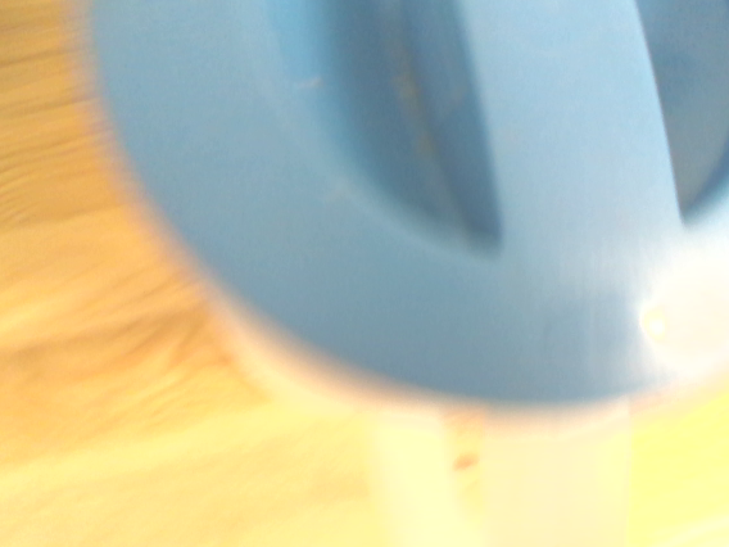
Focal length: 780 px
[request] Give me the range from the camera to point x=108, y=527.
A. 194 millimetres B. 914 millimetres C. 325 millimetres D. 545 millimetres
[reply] C.
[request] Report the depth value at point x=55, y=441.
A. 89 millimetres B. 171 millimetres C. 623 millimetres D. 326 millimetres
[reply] D.
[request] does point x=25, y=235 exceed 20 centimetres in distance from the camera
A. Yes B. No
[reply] A.
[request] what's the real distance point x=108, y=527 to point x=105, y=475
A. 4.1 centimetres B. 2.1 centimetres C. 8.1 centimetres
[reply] B.
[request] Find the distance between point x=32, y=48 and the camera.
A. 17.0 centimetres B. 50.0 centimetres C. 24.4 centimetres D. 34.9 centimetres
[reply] D.
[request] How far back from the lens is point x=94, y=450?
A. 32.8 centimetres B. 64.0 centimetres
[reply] A.
